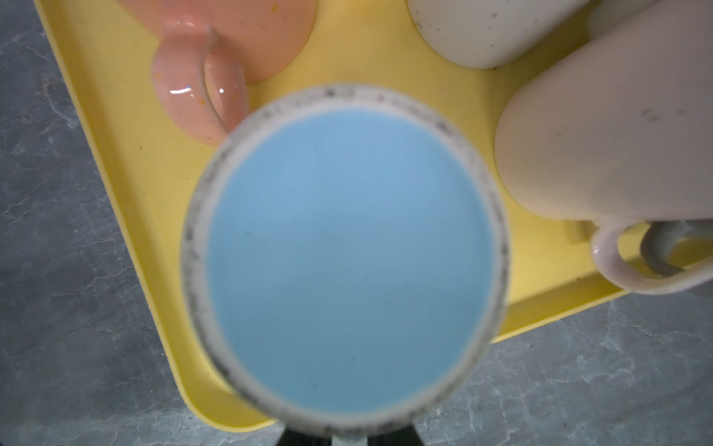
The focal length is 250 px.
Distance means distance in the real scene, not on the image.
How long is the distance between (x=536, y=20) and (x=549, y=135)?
4.5 centimetres

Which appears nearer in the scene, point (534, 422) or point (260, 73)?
point (260, 73)

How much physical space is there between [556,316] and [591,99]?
0.108 metres

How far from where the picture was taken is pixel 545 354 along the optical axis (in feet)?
0.519

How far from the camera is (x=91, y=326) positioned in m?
0.147

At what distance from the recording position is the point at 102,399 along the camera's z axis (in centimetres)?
15.0

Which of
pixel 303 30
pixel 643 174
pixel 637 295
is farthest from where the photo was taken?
pixel 637 295

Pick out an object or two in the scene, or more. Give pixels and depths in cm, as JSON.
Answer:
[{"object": "speckled cream mug", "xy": [482, 31], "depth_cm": 11.5}, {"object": "pink mug", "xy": [231, 31], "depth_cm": 9.5}, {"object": "pale mug", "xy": [598, 135], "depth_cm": 9.1}]

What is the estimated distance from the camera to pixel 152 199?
141 mm

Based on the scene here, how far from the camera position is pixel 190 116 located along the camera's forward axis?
95 millimetres

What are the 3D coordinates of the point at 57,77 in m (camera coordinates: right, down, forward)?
(-0.161, -0.075, 0.138)

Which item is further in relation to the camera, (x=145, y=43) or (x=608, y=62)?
(x=145, y=43)

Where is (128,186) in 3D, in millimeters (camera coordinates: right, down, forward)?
(-120, -18, 136)

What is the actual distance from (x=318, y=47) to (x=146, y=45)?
0.093m

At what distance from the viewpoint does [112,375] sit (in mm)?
149

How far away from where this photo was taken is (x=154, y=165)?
14.0 cm

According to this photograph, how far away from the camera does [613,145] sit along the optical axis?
0.289ft

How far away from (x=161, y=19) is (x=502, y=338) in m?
0.207
